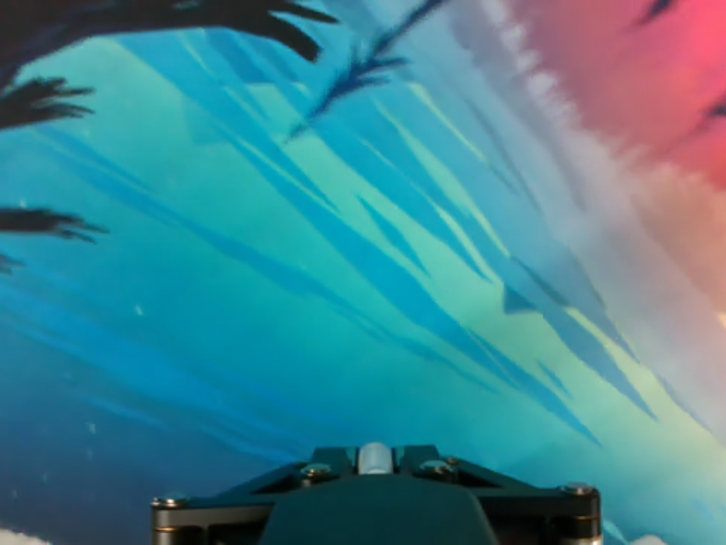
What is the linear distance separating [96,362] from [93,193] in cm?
9.2

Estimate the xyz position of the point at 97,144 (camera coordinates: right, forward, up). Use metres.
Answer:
(-0.093, 0.245, 0.045)

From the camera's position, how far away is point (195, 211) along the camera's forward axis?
26.6 centimetres

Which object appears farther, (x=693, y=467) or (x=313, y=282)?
(x=693, y=467)

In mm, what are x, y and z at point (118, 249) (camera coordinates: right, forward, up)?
(-97, 275, 9)

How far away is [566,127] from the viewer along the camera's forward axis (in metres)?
0.257

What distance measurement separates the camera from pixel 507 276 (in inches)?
11.91

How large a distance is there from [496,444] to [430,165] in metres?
0.190

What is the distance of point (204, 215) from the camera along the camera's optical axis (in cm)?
26.8

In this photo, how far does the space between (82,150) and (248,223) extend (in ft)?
0.212

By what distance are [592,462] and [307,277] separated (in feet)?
0.735

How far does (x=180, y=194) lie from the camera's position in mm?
261

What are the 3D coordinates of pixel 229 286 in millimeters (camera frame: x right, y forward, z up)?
(-57, 292, -6)

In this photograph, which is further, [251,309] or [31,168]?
[251,309]

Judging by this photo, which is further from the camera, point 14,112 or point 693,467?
point 693,467

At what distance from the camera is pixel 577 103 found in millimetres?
251

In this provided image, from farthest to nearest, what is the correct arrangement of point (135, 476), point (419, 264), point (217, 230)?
point (135, 476) → point (419, 264) → point (217, 230)

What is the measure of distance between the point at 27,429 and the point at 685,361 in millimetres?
332

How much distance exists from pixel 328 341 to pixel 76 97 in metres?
0.148

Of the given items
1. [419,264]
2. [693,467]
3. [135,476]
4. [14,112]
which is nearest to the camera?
[14,112]

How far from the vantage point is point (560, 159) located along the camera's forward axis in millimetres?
266

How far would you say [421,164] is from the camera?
0.262 metres

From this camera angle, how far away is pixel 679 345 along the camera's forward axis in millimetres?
344
